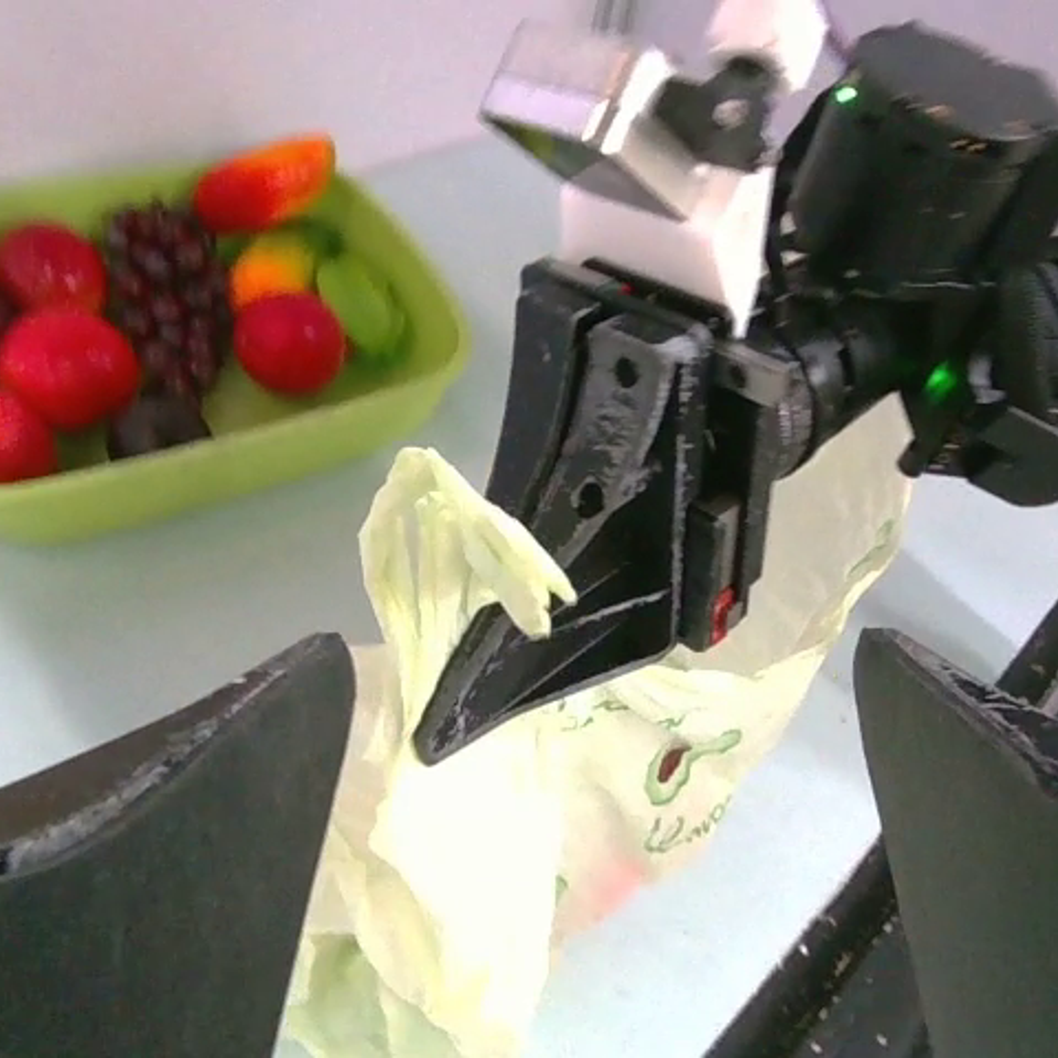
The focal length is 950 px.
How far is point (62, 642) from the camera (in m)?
0.540
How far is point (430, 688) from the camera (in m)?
0.240
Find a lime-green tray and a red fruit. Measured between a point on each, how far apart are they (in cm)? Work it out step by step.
Lime-green tray: pixel (283, 439), depth ≈ 58.5 cm
Red fruit: pixel (69, 364), depth ≈ 58.4 cm
Gap across the image ≈ 14.1 cm
Depth gap = 58.5 − 58.4 = 0.1 cm
Distance = √(gap across the image² + depth gap²) = √(14.1² + 0.1²) = 14.1 cm
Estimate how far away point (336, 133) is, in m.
0.833
